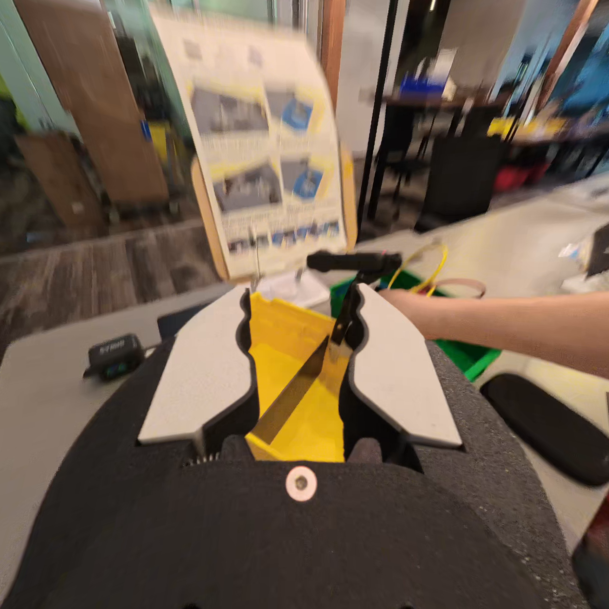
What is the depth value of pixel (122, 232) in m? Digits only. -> 2.53
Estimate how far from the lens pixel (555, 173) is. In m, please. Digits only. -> 4.79
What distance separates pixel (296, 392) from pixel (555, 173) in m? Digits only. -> 6.98
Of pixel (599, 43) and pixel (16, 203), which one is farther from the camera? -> pixel (599, 43)
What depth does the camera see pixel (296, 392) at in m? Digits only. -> 0.36
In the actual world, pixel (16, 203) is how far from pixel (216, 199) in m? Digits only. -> 4.32
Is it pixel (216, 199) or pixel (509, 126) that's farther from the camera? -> pixel (509, 126)
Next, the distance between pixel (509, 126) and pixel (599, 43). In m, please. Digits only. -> 3.57
